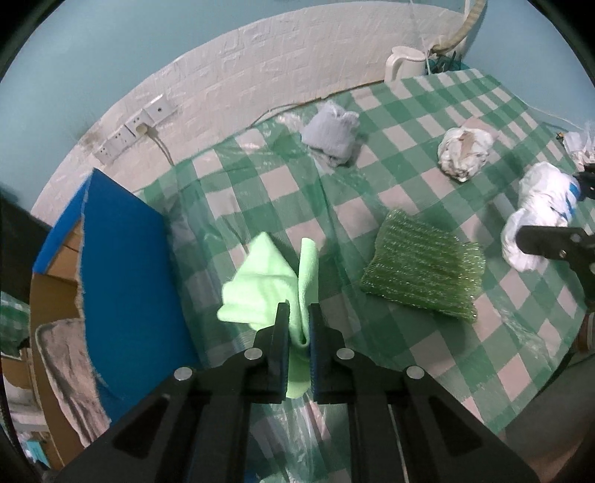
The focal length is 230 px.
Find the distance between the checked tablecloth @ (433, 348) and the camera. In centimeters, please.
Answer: 14.5 cm
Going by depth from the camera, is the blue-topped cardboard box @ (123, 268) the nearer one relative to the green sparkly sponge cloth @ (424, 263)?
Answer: Yes
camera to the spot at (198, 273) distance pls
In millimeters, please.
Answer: 191 mm
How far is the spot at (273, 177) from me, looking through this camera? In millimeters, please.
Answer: 219 mm
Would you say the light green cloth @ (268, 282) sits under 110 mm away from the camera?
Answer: No
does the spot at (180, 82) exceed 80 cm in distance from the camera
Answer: No
